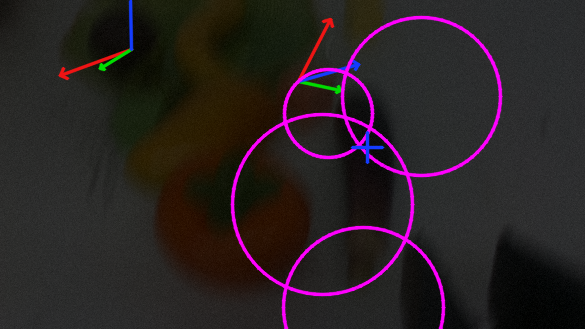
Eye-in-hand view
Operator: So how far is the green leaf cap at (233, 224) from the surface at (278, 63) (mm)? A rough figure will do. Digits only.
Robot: 261
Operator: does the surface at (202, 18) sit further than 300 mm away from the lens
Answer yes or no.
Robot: Yes.
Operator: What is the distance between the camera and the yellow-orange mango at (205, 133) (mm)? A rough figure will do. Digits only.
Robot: 273
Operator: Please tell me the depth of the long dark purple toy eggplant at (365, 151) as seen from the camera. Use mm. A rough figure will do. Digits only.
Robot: 281
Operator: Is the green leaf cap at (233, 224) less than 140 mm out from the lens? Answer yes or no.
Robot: No.
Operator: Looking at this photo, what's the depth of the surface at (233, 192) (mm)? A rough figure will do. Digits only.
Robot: 223
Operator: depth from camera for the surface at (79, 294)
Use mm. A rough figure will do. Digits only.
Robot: 243
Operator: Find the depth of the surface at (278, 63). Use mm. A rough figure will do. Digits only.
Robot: 429
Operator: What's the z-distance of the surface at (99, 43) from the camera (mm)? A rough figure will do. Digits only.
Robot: 378
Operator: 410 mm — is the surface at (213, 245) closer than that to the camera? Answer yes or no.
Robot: Yes.
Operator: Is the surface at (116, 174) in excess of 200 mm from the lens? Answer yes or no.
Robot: Yes.
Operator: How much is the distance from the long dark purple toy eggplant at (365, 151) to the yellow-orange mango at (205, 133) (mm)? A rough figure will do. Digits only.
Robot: 108
